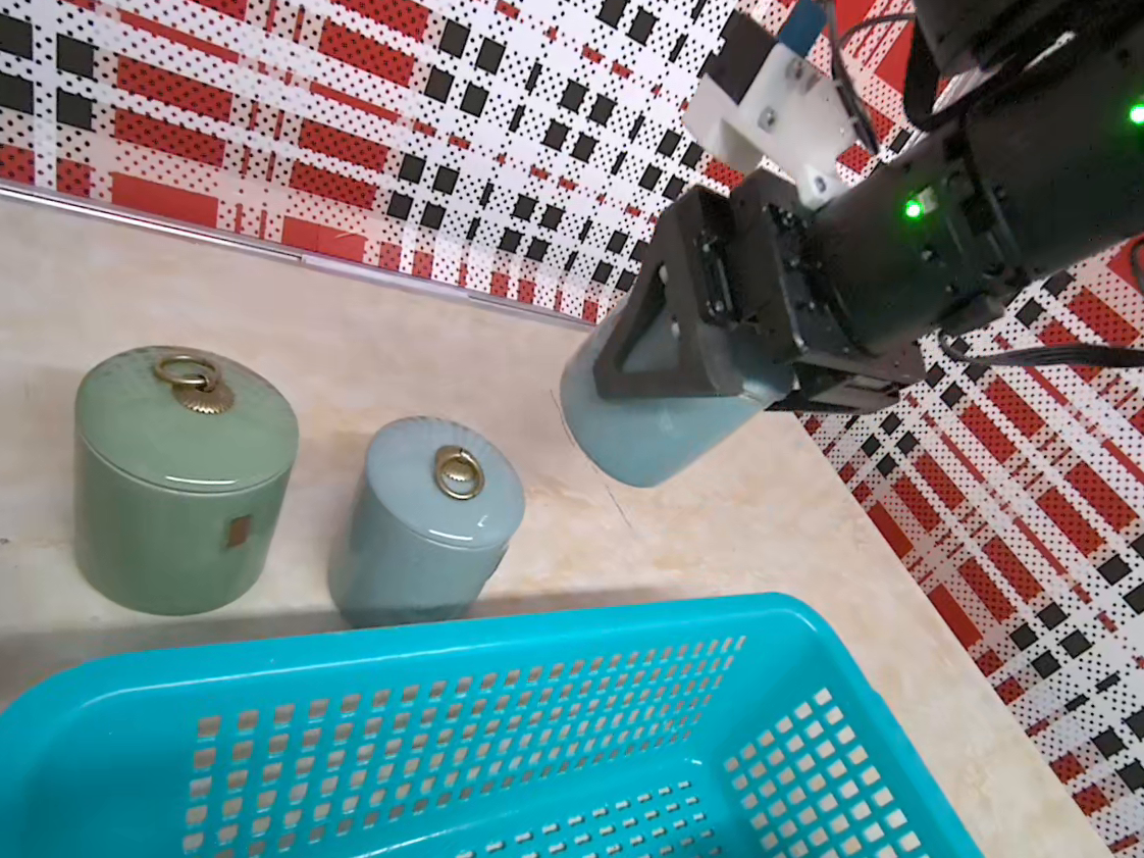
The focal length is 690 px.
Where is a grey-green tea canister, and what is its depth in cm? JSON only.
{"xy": [188, 430], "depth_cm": 27.6}
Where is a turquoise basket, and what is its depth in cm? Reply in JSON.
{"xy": [534, 799], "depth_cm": 34.0}
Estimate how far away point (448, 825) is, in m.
0.314
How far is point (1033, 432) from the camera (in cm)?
69.6
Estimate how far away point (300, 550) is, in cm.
37.3
